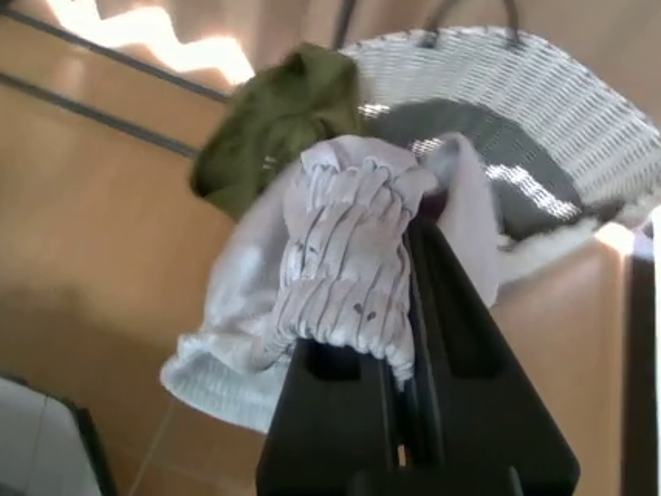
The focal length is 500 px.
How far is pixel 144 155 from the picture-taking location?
1.004m

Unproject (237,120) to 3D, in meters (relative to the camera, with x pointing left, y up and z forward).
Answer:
(0.099, 0.138, 0.546)

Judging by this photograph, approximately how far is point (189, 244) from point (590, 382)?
0.856m

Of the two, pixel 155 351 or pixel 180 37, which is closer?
pixel 155 351

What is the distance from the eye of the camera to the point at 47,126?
99.1 cm

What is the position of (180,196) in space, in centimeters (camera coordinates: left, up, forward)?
(28.9, 10.0, 98.4)

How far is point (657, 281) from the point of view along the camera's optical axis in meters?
1.074

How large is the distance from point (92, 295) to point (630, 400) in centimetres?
106.2

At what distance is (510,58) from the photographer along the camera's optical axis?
72.3 cm

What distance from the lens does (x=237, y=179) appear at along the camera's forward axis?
573 millimetres

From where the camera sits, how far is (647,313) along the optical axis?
3.478 feet

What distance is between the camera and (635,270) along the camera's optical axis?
1142 millimetres

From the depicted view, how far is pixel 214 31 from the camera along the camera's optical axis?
108.5 centimetres

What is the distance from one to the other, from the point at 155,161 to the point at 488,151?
2.085 ft

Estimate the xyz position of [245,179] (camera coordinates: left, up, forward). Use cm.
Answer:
(9.3, 7.6, 55.9)

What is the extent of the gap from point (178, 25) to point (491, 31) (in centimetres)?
70.5

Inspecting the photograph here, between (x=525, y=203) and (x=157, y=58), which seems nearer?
(x=525, y=203)

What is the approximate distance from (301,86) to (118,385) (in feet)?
1.904

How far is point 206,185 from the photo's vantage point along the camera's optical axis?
0.608 metres

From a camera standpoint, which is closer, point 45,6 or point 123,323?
point 123,323

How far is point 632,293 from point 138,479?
107.2cm
